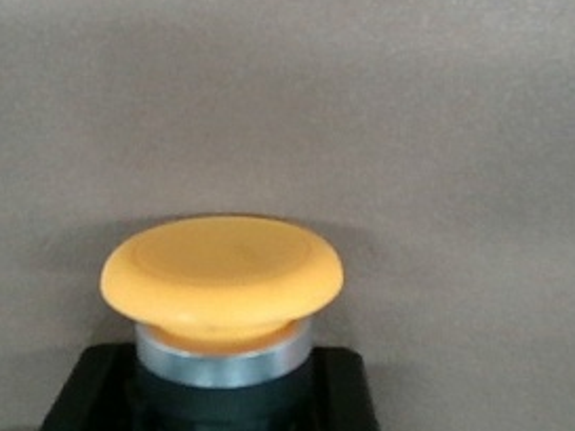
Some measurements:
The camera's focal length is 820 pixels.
- further back: the button at (x=222, y=284) or pixel (x=9, y=240): pixel (x=9, y=240)
- pixel (x=9, y=240) / the button at (x=222, y=284) distance (inches): 1.9
- pixel (x=20, y=381) vs pixel (x=300, y=261) farther: pixel (x=20, y=381)
- depth of pixel (x=295, y=408) (inches): 5.4
- pixel (x=215, y=186) range from camera (inches): 5.8
- camera depth of pixel (x=378, y=223) (inches): 5.9
